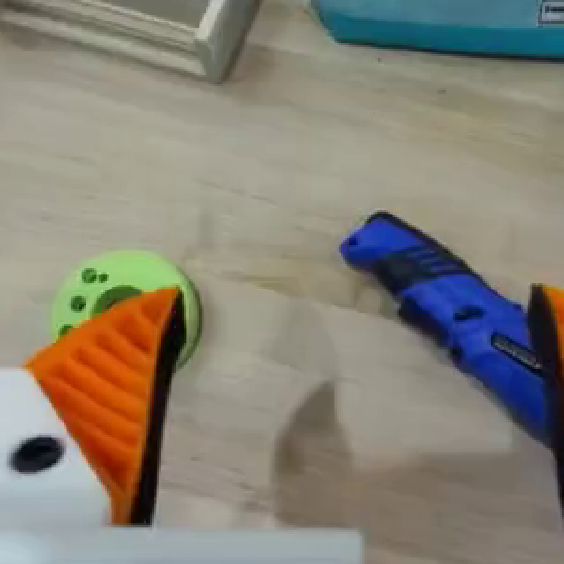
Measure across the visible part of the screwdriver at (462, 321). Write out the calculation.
Physical span ≈ 4.6 cm
Edge pixels: (441, 346), (491, 291)
Span in pixels = √((491 - 441)² + (346 - 291)²) = 74 px
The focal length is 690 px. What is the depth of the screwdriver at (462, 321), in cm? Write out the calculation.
Depth = focal length · physical span / span in pixels = 690 · 4.6 / 74 = 42.9 cm
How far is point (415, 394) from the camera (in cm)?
43.7
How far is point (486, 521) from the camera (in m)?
0.414
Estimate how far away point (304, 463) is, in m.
0.423
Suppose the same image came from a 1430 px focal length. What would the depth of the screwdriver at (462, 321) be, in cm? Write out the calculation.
Depth = focal length · physical span / span in pixels = 1430 · 4.6 / 74 = 88.9 cm
